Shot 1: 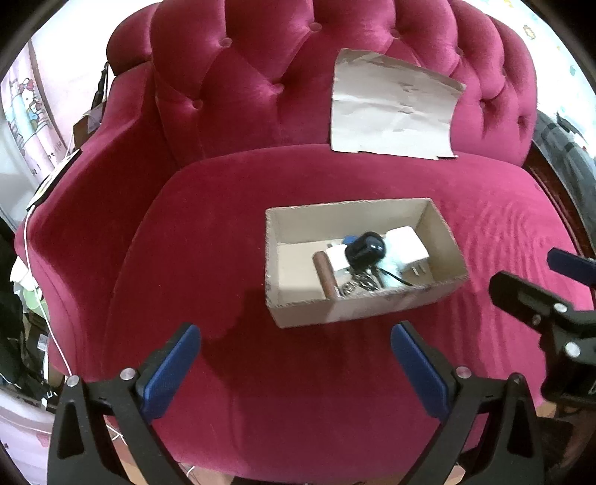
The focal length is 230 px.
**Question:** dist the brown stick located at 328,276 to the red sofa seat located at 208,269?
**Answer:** Looks like 16.1 centimetres.

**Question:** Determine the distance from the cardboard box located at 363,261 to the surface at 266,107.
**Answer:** Looks like 38.9 centimetres.

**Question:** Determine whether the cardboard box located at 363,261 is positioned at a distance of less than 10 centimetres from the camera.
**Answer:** No

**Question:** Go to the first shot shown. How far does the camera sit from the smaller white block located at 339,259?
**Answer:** Depth: 26.9 centimetres.

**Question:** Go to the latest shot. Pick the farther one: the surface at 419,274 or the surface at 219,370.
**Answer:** My answer is the surface at 419,274.

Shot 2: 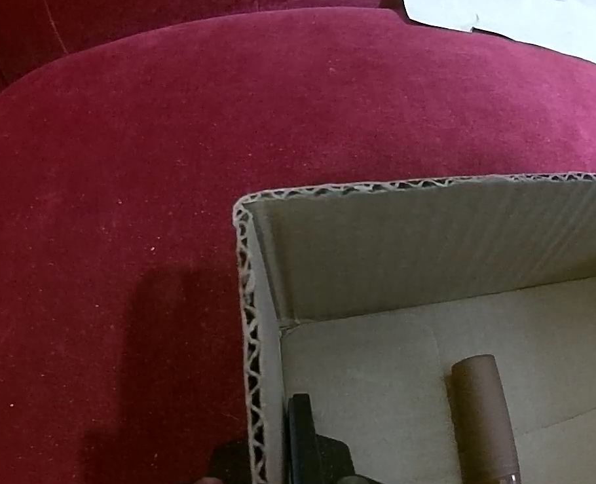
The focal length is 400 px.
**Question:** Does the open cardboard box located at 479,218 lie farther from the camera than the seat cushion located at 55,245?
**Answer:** No

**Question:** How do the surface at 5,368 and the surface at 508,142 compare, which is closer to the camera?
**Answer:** The surface at 5,368 is the nearer one.

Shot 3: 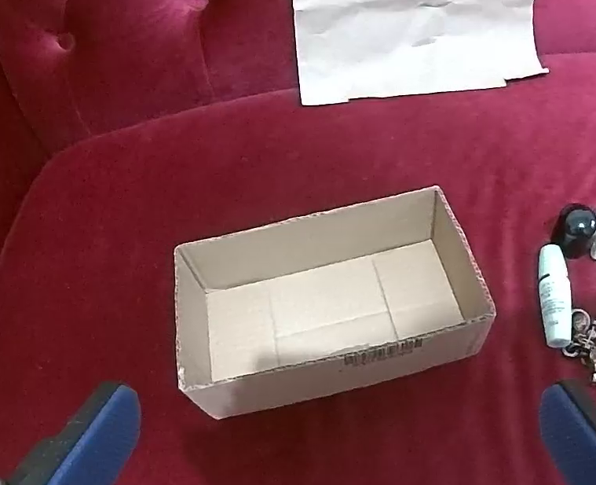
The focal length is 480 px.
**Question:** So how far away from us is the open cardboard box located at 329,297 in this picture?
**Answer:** I'd estimate 40.0 centimetres.

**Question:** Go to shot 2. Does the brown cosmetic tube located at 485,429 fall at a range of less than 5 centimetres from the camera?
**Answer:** No

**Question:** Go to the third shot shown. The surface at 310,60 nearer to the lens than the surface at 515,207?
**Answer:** No

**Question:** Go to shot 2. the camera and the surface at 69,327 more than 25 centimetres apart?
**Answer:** No

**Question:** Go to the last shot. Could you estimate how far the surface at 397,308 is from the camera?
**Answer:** Maybe 38.3 centimetres.

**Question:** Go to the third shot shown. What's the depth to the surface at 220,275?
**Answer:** Roughly 40.5 centimetres from the viewpoint.

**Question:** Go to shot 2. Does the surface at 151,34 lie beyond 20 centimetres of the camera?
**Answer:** Yes

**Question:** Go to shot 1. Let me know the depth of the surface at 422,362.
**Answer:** It's about 7.6 centimetres away.

